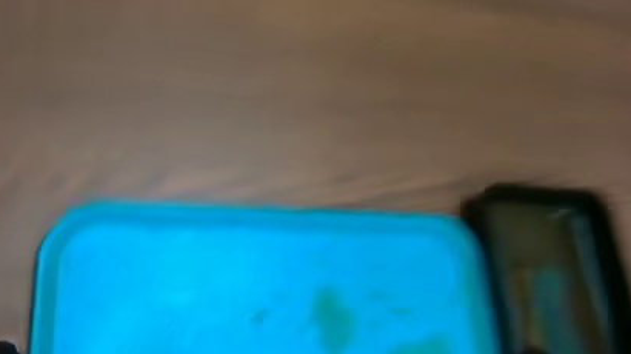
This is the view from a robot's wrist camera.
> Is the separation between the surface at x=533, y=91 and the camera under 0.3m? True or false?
False.
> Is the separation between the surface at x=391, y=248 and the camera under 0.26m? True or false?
False.
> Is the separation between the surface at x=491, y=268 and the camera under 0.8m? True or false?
True.
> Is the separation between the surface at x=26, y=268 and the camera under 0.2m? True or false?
False.
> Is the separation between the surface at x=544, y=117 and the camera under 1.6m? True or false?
True.
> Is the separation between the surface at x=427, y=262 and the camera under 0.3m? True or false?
False.
